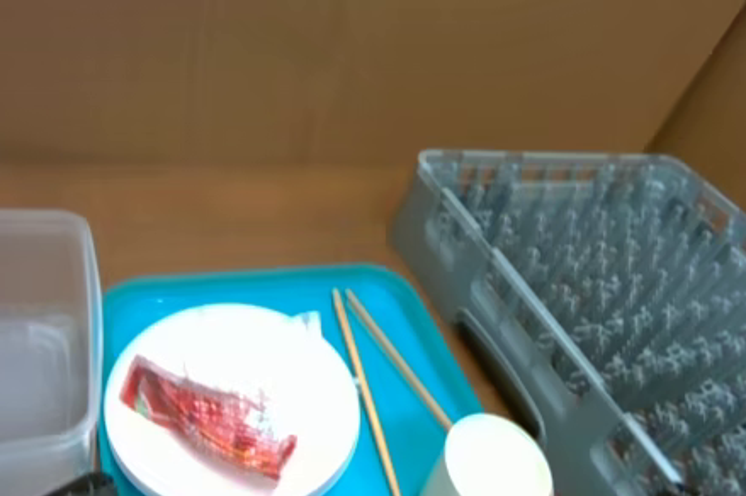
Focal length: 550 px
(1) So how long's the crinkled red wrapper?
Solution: 12.9 centimetres
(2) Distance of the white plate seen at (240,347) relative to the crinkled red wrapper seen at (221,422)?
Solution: 8.2 centimetres
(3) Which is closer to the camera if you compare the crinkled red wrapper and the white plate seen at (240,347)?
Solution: the crinkled red wrapper
